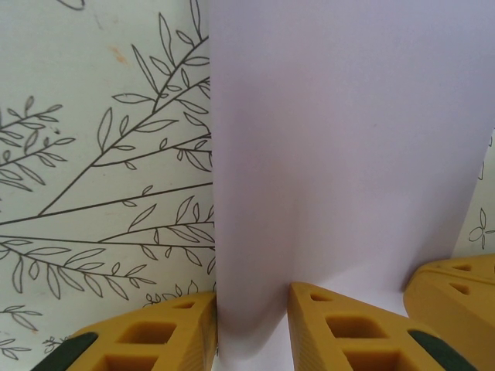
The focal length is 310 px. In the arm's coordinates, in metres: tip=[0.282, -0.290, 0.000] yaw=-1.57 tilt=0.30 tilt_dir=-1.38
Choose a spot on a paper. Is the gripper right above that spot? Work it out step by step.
Paper: at (353, 108)
Going straight down, the gripper lands at: (250, 298)
Offset right in the picture: about 0.028 m
Offset up in the picture: about 0.055 m
Picture right, in the arm's axes = (cos(yaw), sin(yaw)) = (cos(-1.57), sin(-1.57)) = (0.001, -1.000)
Picture up, in the arm's axes = (-sin(yaw), cos(yaw)) = (1.000, 0.001)
Move = offset right * picture right + offset up * picture up = 0.028 * (0.001, -1.000) + 0.055 * (1.000, 0.001) = (0.055, -0.028) m
New position = tip + move = (0.282, -0.290) + (0.055, -0.028) = (0.337, -0.318) m
Length of the move = sqrt(0.055^2 + (-0.028)^2) = 0.062 m
Lined up (within 0.02 m)? 0.062 >= 0.02, so no
